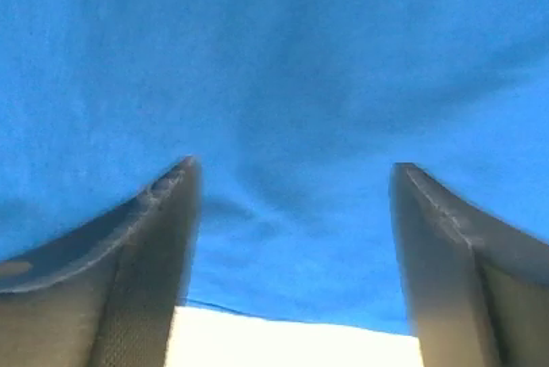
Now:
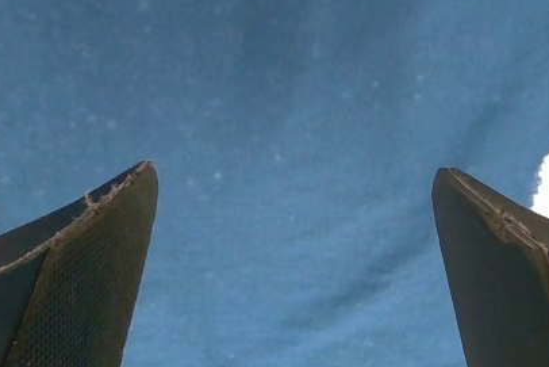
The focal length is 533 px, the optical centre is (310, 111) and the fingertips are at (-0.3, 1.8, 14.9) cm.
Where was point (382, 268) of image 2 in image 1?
[509, 59]
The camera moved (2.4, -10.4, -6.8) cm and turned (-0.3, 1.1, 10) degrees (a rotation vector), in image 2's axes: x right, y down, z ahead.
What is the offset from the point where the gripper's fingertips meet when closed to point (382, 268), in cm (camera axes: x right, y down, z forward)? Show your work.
In image 1: (509, 59)
Lens distortion: small
With the camera's turn undone = (509, 59) rotated by (0.3, -1.1, -10) degrees = (485, 24)
Shift in y = 24 - 268 = -244 px
Pixels from centre = 24 - 111 = -87 px
Depth = (focal length · move down - pixels from centre · move ahead) / shift = (533 · (-10.4) - (-87) · (-6.8)) / (-244) = (-5543.2 - 591.6) / (-244) = -6134.8 / (-244) = 25.1 cm
Right of the camera = (x - centre x) · depth / focal length = (382 - 310) · 25.1 / 533 = 3.4 cm
Down from the camera = (y - centre y) · depth / focal length = (268 - 111) · 25.1 / 533 = 7.4 cm
Offset = (right, down, depth) - fingertips = (3.4, 7.4, 25.1) - (-0.3, 1.8, 14.9) = (3.7, 5.6, 10.2) cm
If I closed now, would that point be between the fingertips? no
